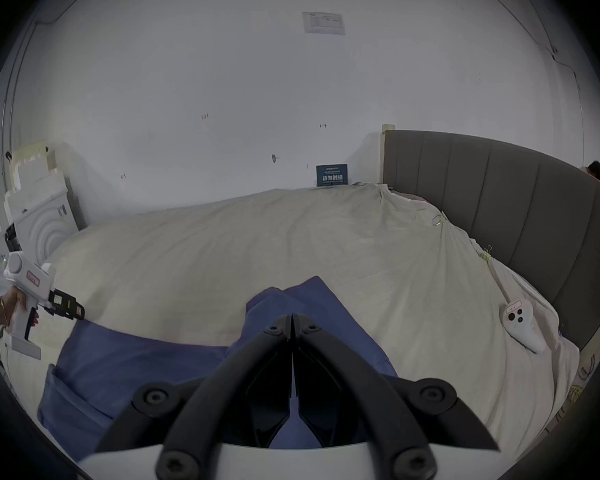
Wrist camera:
| spatial distance the surface at (217, 185) to the surface at (402, 322) | 1.039 m. |
| distance the surface at (413, 375) to the surface at (162, 204) | 1.324 m. |
| the surface at (162, 204) vs the surface at (402, 322) depth delta | 0.709 m. |
| straight-line distance the surface at (172, 225) to the surface at (237, 313) | 0.579 m. |
| the surface at (217, 185) camera distance | 0.987 m. |
